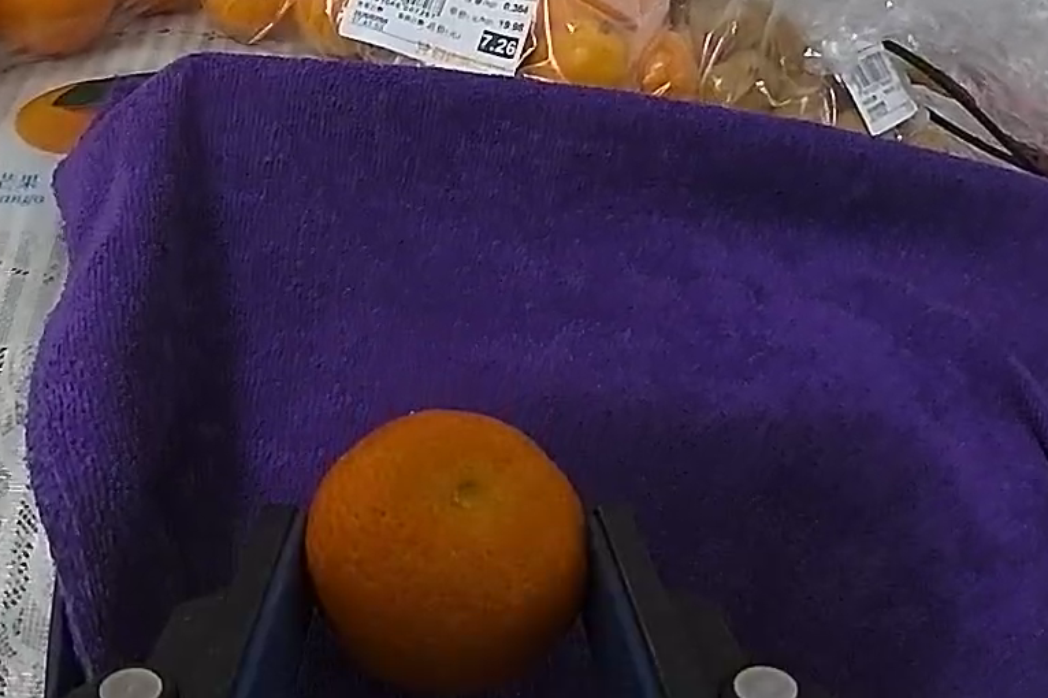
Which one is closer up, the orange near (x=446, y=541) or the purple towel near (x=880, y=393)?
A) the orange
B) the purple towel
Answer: A
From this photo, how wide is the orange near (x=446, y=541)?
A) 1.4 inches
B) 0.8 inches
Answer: A
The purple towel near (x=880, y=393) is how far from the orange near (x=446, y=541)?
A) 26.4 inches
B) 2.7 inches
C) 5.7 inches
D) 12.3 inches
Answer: C
